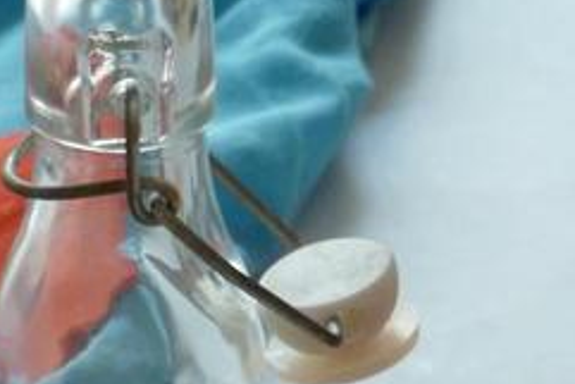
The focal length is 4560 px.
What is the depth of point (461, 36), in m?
1.202
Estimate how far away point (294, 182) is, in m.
1.065
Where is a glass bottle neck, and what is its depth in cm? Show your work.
Location: (151, 160)
Edge pixels: (34, 160), (215, 192)
Size in pixels = √((215 - 34)² + (192 - 160)²) = 184 px
Real size ≈ 3.5 cm
Distance = focal length × real size / size in pixels = 4560 × 3.5 / 184 = 86.7 cm
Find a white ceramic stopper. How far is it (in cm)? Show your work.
Location: (344, 304)
Edge pixels: (316, 382), (363, 237)
Size in pixels = √((363 - 316)² + (382 - 237)²) = 152 px
Real size ≈ 2.9 cm
Distance = focal length × real size / size in pixels = 4560 × 2.9 / 152 = 87.0 cm
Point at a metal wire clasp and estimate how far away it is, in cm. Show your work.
Location: (168, 215)
Edge pixels: (27, 137), (342, 330)
Size in pixels = √((342 - 27)² + (330 - 137)²) = 369 px
Real size ≈ 7.0 cm
Distance = focal length × real size / size in pixels = 4560 × 7.0 / 369 = 86.5 cm
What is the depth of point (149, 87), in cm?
85.6
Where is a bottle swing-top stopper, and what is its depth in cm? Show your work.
Location: (294, 289)
Edge pixels: (27, 137), (409, 351)
Size in pixels = √((409 - 27)² + (351 - 137)²) = 438 px
Real size ≈ 8.2 cm
Distance = focal length × real size / size in pixels = 4560 × 8.2 / 438 = 85.4 cm
